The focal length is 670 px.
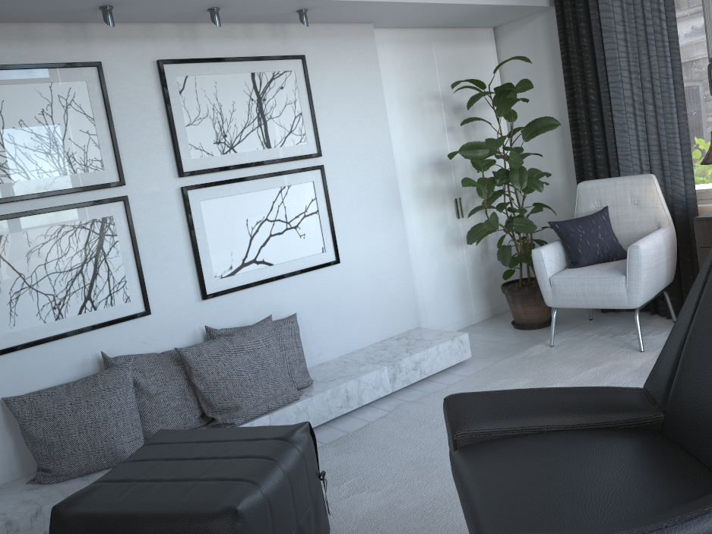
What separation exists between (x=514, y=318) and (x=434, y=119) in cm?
131

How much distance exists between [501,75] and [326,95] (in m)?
1.57

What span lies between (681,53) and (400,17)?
5.02 ft

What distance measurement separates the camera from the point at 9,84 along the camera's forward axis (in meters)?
2.56

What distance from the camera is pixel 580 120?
3.95 m

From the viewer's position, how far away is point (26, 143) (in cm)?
260

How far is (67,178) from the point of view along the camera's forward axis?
269 cm

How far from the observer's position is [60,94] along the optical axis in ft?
8.76

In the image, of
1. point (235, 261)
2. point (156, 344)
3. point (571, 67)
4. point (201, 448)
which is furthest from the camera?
point (571, 67)

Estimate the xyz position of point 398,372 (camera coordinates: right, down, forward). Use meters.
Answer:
(0.21, 0.51, 3.31)

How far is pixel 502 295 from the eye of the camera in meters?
4.54

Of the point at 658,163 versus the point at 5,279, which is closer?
the point at 5,279

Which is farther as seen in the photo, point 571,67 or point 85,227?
point 571,67

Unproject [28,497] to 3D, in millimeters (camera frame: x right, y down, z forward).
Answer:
(-1163, 819, 2425)

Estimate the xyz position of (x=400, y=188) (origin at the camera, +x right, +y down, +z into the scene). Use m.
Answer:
(0.27, -0.47, 3.96)

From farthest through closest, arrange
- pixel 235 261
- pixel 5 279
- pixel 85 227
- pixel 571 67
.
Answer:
pixel 571 67 → pixel 235 261 → pixel 85 227 → pixel 5 279

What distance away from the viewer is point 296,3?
2.99m

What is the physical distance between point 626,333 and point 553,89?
1.61m

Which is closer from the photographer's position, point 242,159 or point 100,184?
point 100,184

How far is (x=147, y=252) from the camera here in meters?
2.92

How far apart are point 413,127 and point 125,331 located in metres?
2.08

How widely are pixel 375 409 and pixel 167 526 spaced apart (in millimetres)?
1599

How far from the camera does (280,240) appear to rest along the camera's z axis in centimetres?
331
